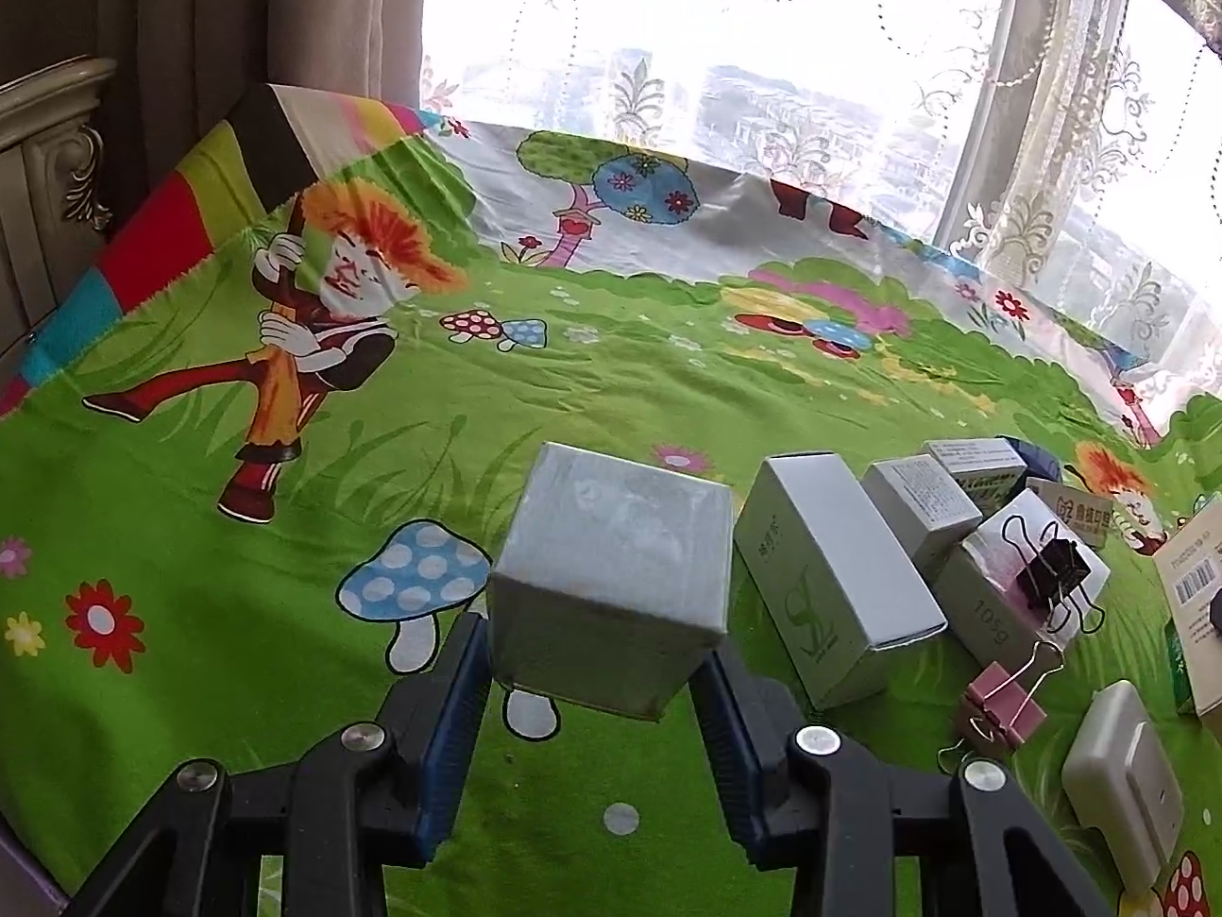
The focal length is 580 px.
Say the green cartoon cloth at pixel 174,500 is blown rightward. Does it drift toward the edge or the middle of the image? the middle
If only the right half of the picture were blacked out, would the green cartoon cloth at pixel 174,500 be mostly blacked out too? no
